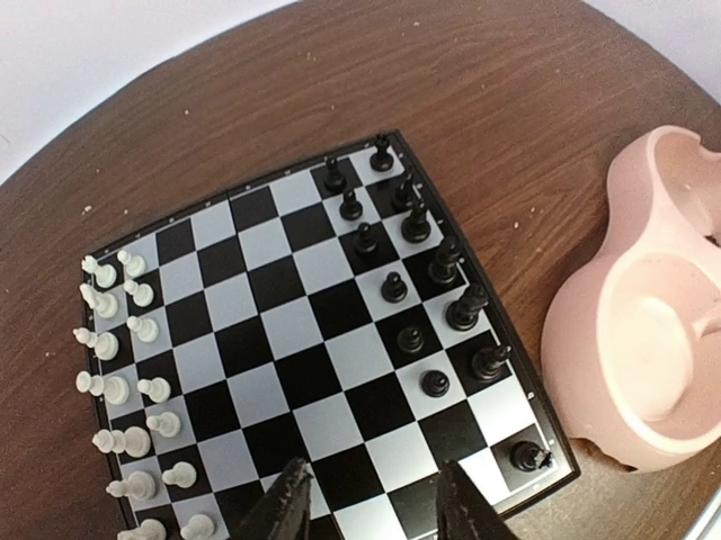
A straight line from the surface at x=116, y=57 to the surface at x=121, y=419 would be 0.43 m long.
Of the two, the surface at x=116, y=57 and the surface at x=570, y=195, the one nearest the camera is the surface at x=570, y=195.
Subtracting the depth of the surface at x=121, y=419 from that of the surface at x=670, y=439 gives -0.05 m.
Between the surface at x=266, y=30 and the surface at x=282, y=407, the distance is 0.43 m.
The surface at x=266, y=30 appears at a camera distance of 0.39 m.
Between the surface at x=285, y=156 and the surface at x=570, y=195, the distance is 0.24 m.
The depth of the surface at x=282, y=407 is 0.21 m.
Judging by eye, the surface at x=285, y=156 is 0.30 m from the camera.
